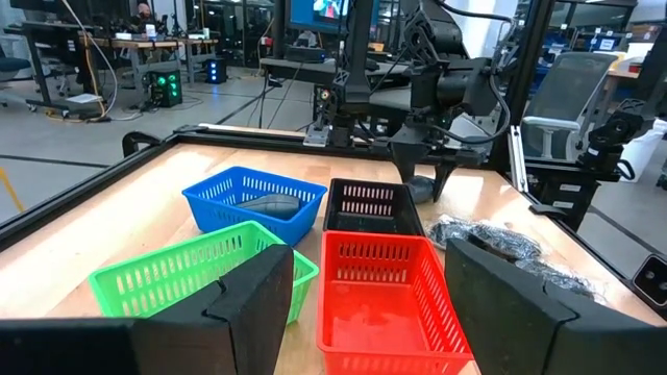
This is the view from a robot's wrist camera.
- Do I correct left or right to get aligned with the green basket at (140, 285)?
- left
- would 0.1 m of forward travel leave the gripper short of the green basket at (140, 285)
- yes
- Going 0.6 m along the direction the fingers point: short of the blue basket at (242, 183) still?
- no
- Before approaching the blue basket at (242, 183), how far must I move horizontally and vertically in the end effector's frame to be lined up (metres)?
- 0.152 m to the left, 0.106 m down
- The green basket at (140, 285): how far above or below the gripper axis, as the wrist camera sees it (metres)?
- 0.121 m down
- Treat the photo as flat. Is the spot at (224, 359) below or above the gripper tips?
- below
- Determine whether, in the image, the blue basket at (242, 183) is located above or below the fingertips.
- above
